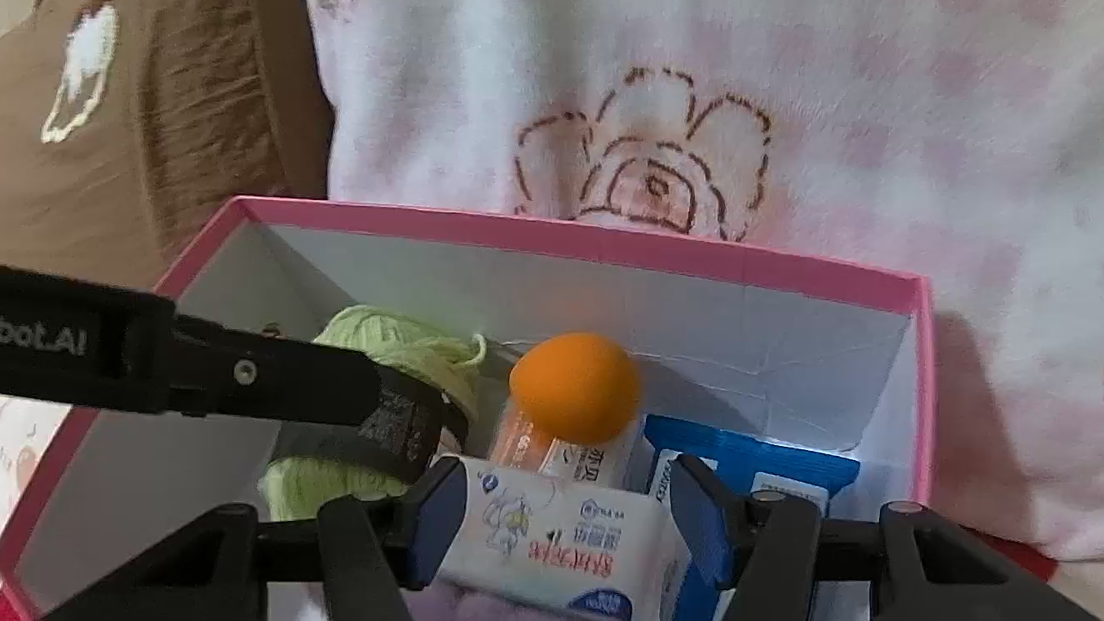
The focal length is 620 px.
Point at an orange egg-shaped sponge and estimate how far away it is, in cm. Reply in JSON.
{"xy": [577, 384], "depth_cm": 21.0}
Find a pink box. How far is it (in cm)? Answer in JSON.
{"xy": [800, 350], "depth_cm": 19.5}
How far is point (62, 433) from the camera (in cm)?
18.8
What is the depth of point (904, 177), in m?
0.174
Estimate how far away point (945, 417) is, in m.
0.185
